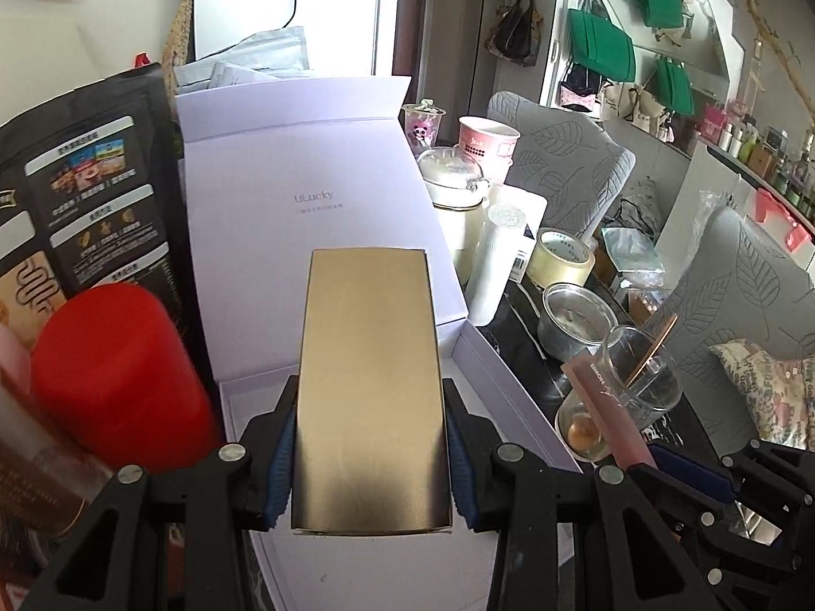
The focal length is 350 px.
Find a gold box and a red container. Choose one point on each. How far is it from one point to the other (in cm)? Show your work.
Gold box: pixel (370, 471), depth ≈ 8.8 cm
Red container: pixel (115, 378), depth ≈ 13.9 cm
Gap across the image ≈ 12.6 cm
Depth gap = 13.9 − 8.8 = 5.1 cm
Total distance = √(gap across the image² + depth gap²) = √(12.6² + 5.1²) = 13.6 cm
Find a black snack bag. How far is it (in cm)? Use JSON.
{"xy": [86, 163], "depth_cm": 17.0}
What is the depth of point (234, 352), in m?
0.249
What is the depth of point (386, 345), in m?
0.109
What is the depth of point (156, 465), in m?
0.166
